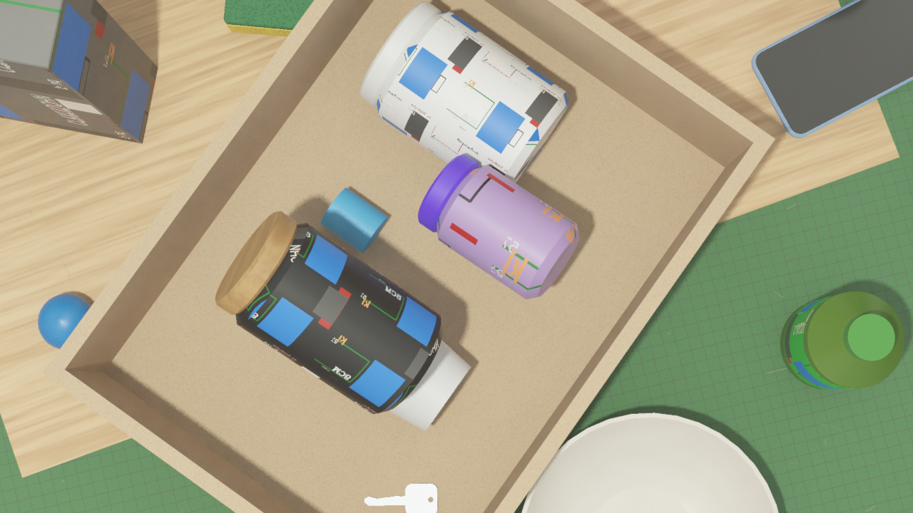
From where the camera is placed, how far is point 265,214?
1.196 m

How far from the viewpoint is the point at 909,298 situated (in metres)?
1.192

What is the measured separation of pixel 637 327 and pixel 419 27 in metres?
0.252

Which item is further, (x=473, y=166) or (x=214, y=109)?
(x=214, y=109)

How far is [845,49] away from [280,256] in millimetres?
456

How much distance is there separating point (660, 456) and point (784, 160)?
9.18 inches

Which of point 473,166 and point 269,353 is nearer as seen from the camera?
point 473,166

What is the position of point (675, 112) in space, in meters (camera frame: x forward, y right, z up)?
(1.143, 0.152, 0.099)

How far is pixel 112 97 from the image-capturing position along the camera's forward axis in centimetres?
108.7

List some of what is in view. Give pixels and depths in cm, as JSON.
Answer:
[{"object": "ball", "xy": [60, 318], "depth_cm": 115.3}]

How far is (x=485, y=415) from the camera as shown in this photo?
3.880ft

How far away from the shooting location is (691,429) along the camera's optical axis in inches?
44.89

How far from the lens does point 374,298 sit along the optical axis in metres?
1.035

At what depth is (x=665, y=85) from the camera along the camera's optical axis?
1.092 m

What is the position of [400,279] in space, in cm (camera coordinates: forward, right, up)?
(119.1, -4.0, -1.7)

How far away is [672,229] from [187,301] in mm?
353

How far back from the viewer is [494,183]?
1.089 m

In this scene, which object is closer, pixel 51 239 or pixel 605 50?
pixel 605 50
